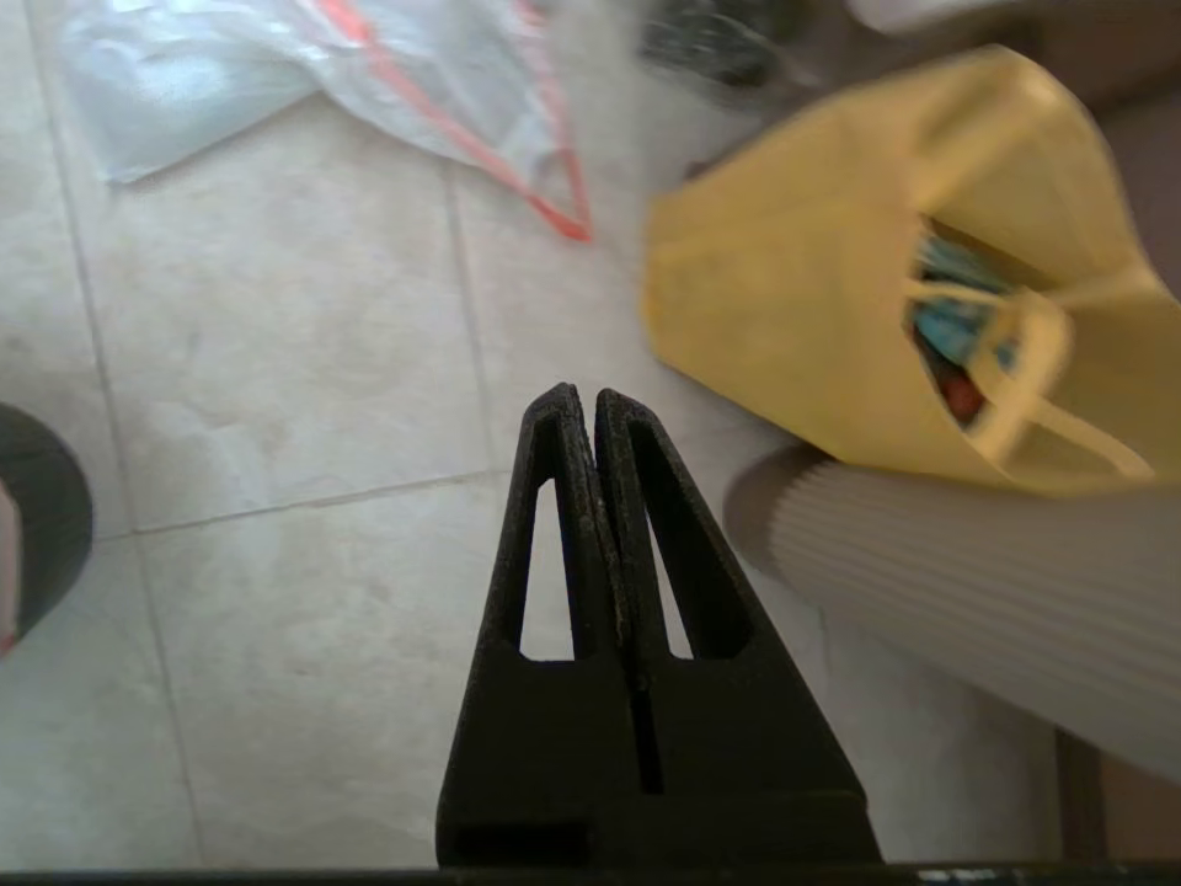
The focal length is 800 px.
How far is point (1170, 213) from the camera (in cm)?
63.5
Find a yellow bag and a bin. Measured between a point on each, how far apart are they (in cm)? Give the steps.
Yellow bag: pixel (821, 320), depth ≈ 54.4 cm
Bin: pixel (44, 492), depth ≈ 54.5 cm
Difference in the image plane ≈ 54.9 cm
Depth difference = 54.5 - 54.4 = 0.1 cm
Total distance = √(difference in the image plane² + depth difference²) = √(54.9² + 0.1²) = 54.9 cm
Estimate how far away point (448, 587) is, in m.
0.703
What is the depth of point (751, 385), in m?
0.645
